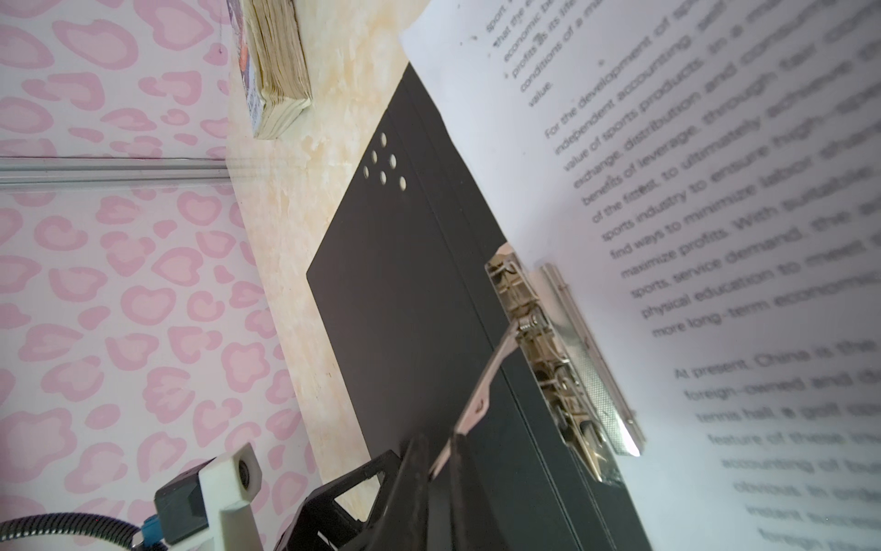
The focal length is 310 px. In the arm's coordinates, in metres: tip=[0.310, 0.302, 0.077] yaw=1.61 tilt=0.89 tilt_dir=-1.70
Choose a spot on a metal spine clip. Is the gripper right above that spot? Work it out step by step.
Metal spine clip: at (598, 427)
Spot straight below the gripper: (542, 373)
Offset right in the image ≈ 0.025 m
Offset up in the image ≈ -0.010 m
Image right, in the arm's axes = (cos(yaw), sin(yaw)) = (cos(1.61), sin(1.61)) = (-0.039, 0.999)
Image up, in the arm's axes = (-sin(yaw), cos(yaw)) = (-0.999, -0.039)
Move = offset right · image right + offset up · image up = 0.025 · (-0.039, 0.999) + (-0.010) · (-0.999, -0.039) = (0.009, 0.025) m
Target = tip + move = (0.310, 0.302) + (0.009, 0.025) = (0.319, 0.327) m
Length of the move = √(0.009² + 0.025²) = 0.027 m
Lined up (within 0.02 m)? 0.027 ≥ 0.02, so no
